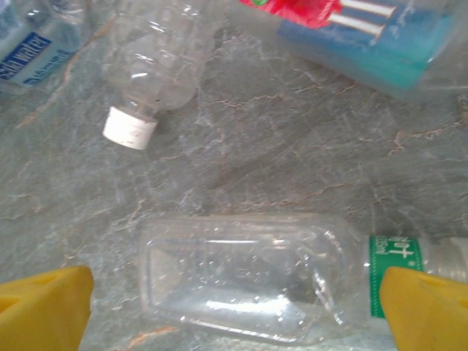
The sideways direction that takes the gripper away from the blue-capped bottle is right.
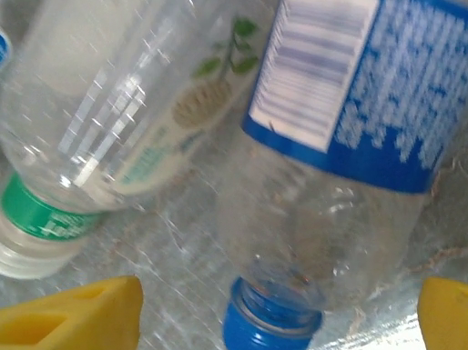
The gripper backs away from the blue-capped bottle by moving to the left.
